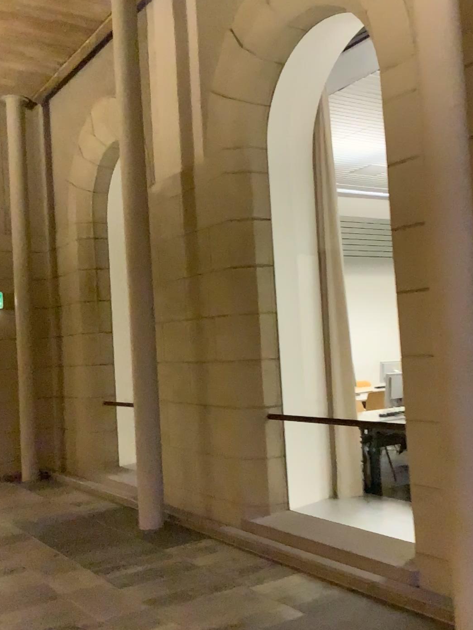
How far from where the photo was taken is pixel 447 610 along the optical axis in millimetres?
3573

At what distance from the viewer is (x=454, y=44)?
3.27 metres

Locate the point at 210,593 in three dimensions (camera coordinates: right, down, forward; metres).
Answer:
(-0.15, 1.66, 4.32)

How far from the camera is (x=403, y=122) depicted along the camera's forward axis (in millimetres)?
4217

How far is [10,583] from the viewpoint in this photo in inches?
186

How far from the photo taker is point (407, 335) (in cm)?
420

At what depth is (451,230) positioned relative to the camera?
322cm

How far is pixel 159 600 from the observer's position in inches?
168

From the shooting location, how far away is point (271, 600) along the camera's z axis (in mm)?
4125

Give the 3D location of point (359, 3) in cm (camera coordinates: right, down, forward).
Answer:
(80, -203, 467)

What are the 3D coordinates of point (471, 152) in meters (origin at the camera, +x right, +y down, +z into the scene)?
(1.25, -0.86, 3.78)

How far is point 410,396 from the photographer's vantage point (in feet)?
13.9
